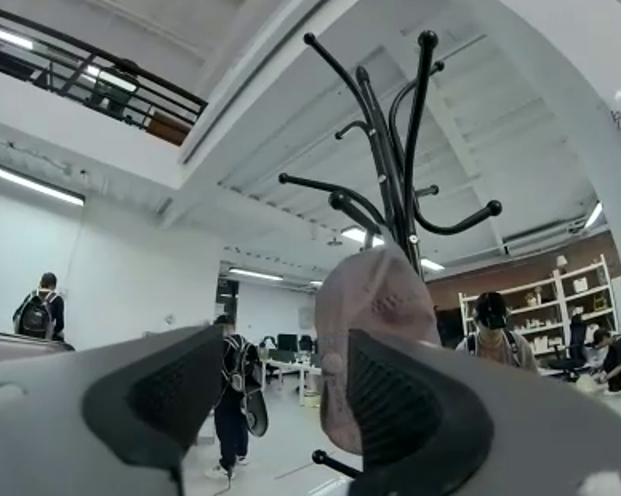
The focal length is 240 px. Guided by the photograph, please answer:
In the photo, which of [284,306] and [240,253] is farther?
[284,306]

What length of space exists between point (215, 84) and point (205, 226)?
2368mm

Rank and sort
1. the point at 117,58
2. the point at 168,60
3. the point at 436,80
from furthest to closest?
the point at 168,60 > the point at 117,58 > the point at 436,80

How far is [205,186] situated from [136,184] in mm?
716

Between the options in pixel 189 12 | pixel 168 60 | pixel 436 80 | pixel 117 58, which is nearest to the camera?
pixel 436 80

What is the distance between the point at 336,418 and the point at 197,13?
4.93m

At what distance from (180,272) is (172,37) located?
4094 millimetres

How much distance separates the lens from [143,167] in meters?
1.72

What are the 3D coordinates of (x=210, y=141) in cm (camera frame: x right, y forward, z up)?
(-71.7, 153.4, 76.2)

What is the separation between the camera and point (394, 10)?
2.212ft

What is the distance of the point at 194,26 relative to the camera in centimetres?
275.5

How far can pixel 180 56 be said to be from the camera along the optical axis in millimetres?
3252

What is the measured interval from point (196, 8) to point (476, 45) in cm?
416.0

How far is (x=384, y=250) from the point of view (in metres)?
0.25

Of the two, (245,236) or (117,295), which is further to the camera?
(245,236)

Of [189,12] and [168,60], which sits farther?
[168,60]

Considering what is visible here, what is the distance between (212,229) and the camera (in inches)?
129.49

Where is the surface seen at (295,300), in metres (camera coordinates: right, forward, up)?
(-0.296, 4.874, -1.053)

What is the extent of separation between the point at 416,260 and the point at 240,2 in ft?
15.07

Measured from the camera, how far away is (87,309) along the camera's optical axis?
80.69 inches

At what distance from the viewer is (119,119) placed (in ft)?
5.97

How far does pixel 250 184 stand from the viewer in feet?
7.53

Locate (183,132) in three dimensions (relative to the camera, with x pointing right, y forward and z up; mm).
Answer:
(-1335, 2138, 1209)
